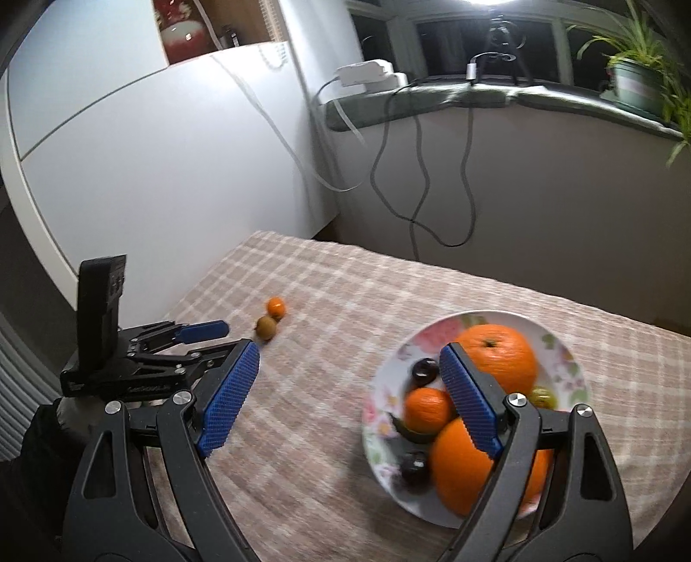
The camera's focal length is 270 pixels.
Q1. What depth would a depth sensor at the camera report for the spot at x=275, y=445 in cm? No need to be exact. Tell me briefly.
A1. 19 centimetres from the camera.

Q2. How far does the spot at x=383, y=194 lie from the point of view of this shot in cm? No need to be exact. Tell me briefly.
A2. 62 centimetres from the camera.

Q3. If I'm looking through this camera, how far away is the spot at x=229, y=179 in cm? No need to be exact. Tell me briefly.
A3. 47 centimetres.

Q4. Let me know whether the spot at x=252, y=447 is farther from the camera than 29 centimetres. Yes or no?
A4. No.

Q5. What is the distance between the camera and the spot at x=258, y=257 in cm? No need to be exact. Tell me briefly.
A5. Close to 44 centimetres.

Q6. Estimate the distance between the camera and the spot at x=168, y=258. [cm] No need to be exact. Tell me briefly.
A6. Roughly 41 centimetres.

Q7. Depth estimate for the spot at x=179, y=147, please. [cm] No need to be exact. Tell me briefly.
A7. 37 centimetres from the camera.

